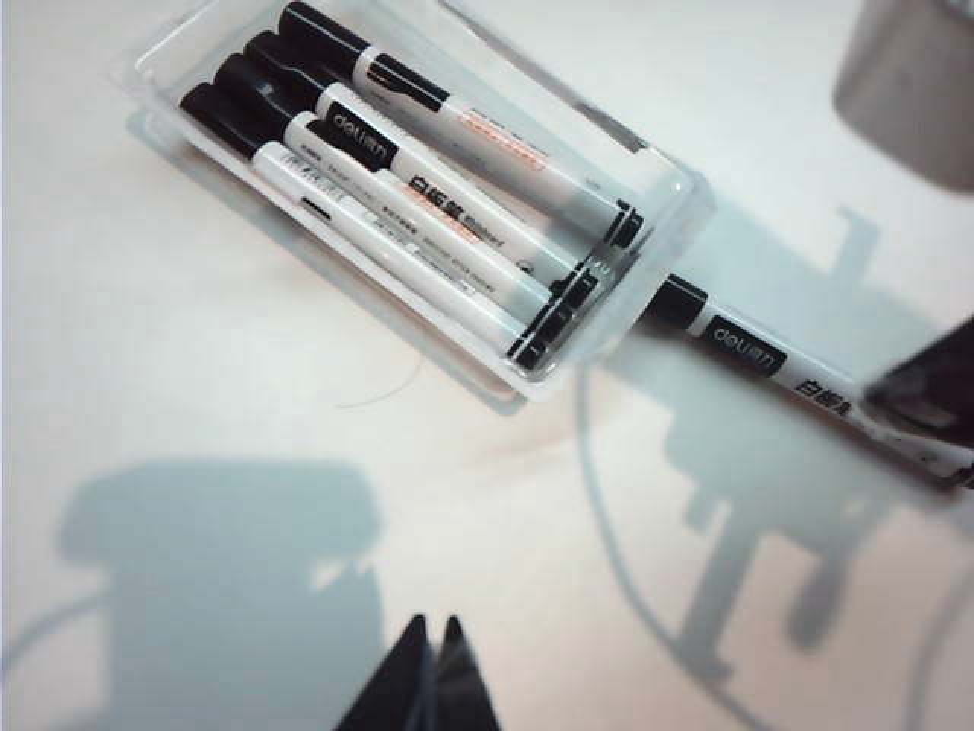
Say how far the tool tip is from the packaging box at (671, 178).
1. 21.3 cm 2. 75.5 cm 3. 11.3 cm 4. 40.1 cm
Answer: 1
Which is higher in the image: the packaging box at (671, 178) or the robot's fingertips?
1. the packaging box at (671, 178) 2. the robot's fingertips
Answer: 1
